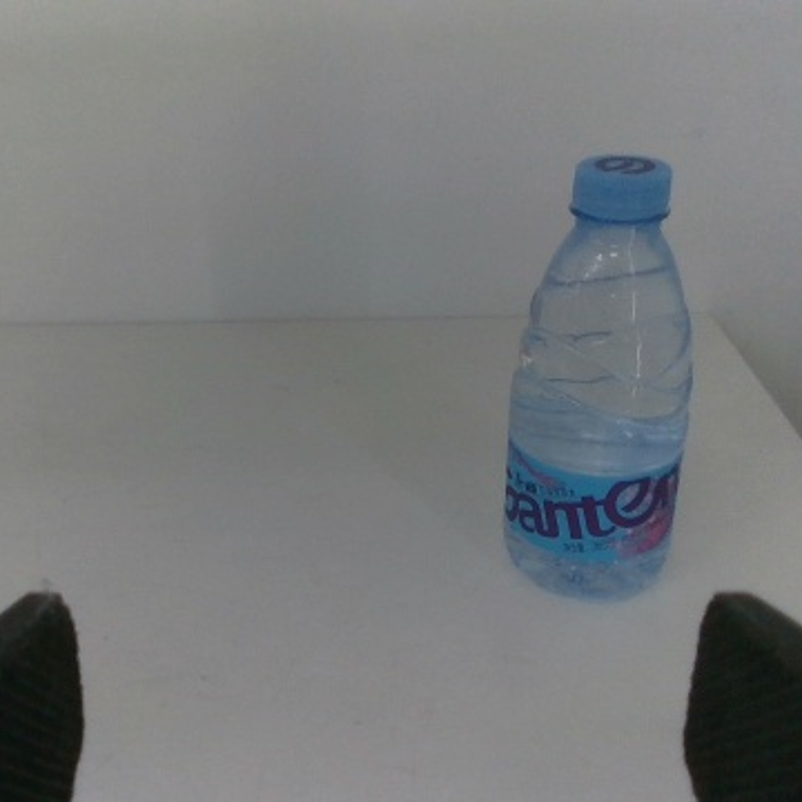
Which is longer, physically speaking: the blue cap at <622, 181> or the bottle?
the bottle
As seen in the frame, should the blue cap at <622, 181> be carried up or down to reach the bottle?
down
